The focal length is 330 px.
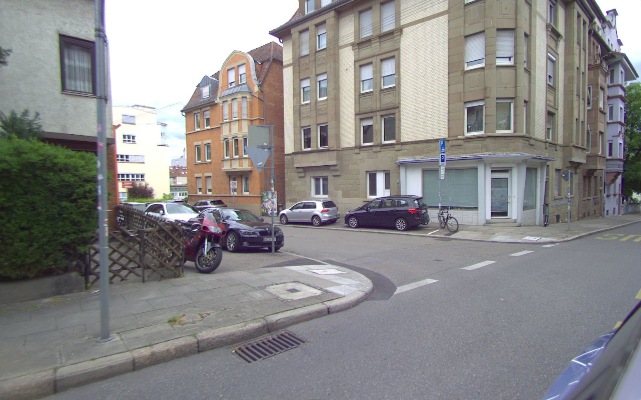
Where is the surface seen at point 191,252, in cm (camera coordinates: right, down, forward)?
(-258, 112, 683)

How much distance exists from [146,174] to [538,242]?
69424mm

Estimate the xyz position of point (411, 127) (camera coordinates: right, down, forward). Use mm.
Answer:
(5404, -3771, 18848)

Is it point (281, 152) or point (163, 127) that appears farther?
point (163, 127)

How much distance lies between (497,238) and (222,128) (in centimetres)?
2327

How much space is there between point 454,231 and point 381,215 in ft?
11.7

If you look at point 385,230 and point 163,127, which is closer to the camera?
point 385,230

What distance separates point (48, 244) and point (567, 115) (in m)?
26.3

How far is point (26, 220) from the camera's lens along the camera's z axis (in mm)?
4431

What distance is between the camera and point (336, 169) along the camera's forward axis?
22084 mm

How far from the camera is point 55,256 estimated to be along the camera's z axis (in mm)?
4739

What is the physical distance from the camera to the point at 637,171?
41.4 metres

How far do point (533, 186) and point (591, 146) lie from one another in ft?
46.0

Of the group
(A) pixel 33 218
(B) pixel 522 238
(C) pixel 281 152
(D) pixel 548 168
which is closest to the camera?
(A) pixel 33 218

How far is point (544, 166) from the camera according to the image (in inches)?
723

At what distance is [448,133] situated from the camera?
57.6ft

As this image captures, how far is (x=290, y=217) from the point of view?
20.6 m

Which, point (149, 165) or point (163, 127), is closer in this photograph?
point (149, 165)

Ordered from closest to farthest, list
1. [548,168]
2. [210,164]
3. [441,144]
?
[441,144], [548,168], [210,164]

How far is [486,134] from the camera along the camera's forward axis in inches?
641

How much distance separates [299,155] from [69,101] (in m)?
15.5

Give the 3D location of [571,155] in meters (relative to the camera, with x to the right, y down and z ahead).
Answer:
(16.21, -2.50, 21.06)

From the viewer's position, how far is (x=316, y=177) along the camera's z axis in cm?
2415
